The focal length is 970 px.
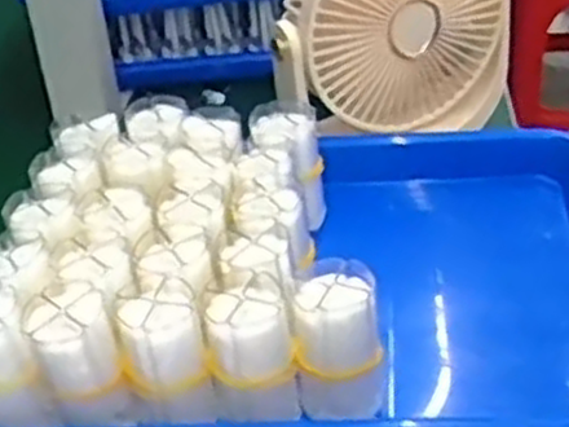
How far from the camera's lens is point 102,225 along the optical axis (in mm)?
480

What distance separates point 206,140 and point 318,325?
0.515ft

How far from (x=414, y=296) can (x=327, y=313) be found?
13.3cm

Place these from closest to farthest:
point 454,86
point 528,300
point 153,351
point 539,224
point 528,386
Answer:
point 153,351 < point 528,386 < point 528,300 < point 539,224 < point 454,86

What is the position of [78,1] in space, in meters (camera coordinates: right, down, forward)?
(-0.142, -0.146, 0.668)

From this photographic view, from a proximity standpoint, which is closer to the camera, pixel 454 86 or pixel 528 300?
pixel 528 300

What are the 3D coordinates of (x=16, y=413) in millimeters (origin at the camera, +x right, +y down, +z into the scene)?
(-119, 89, 447)

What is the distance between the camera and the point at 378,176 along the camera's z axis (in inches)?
23.68

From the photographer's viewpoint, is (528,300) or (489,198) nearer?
(528,300)

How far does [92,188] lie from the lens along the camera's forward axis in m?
0.514

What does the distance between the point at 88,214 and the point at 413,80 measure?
0.798 ft

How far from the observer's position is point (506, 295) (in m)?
0.515

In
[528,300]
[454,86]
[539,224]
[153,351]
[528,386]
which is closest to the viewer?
[153,351]

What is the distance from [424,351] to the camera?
0.505 metres

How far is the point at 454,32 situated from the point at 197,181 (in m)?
0.215

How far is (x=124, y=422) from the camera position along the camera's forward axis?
44.8cm

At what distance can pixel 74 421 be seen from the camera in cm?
44.6

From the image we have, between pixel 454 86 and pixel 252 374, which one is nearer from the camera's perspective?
pixel 252 374

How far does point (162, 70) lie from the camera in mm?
758

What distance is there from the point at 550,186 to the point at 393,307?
137 millimetres

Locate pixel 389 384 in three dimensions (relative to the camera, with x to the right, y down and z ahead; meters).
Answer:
(0.053, 0.085, 0.490)

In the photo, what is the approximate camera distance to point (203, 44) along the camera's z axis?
0.782m

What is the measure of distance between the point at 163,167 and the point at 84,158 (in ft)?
0.177
